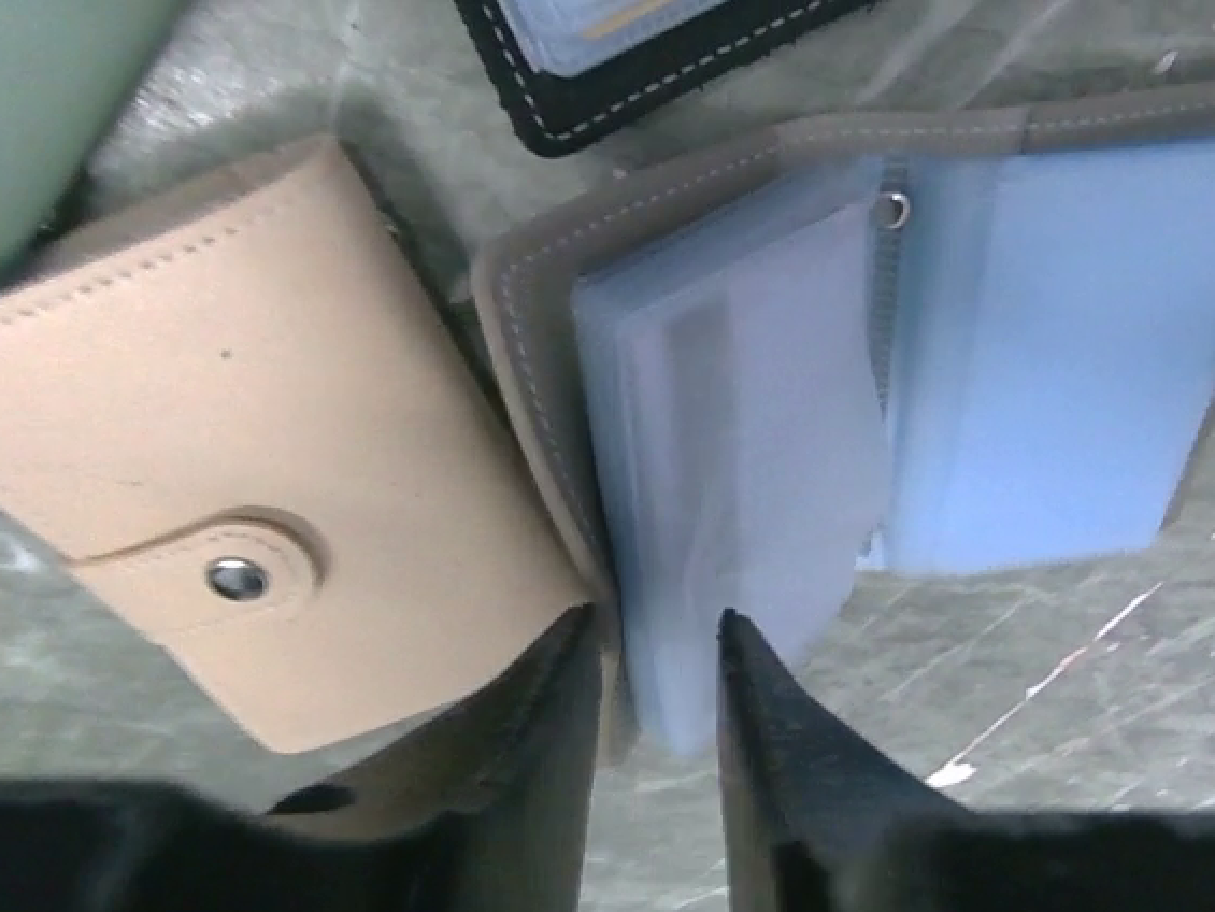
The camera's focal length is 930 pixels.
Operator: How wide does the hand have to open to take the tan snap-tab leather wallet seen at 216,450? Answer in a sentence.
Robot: My estimate is 7.5 cm.
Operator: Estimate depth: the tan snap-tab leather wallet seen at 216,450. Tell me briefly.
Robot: 14.3 cm, roughly.
